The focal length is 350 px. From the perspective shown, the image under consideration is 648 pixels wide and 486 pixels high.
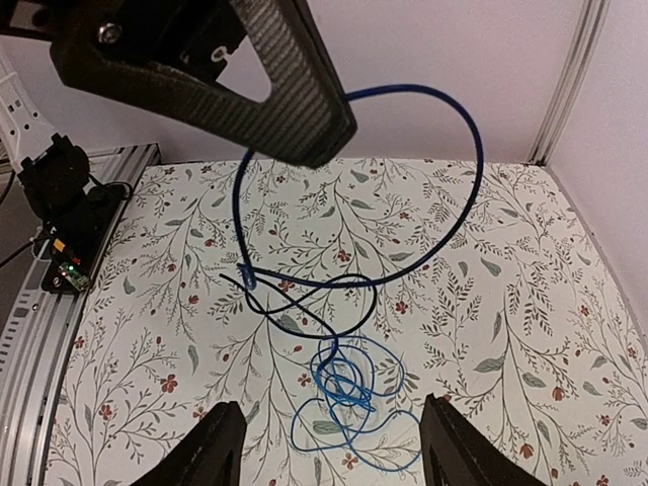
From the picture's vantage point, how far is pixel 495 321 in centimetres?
34.3

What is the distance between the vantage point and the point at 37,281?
0.356 meters

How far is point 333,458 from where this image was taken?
0.840ft

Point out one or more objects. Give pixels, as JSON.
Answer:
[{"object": "blue cable", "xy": [349, 390]}]

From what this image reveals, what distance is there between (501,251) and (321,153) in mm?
411

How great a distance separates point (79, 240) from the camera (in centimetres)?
38.2

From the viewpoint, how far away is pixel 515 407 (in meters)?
0.278

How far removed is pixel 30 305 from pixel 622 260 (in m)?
0.834

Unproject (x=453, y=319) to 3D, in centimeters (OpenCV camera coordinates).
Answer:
(13.7, 8.4, 34.6)

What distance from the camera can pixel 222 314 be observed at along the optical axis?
1.137 ft

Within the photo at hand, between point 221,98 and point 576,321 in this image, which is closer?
point 221,98

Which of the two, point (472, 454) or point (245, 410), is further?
point (245, 410)

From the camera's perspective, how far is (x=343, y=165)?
1.689 feet

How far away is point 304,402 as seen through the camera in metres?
0.289

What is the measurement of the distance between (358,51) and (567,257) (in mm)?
423

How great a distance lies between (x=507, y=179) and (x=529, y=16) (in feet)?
0.895

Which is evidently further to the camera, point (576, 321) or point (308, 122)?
point (576, 321)

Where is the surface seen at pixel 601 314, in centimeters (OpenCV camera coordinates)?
(35.8, 9.5, 34.0)
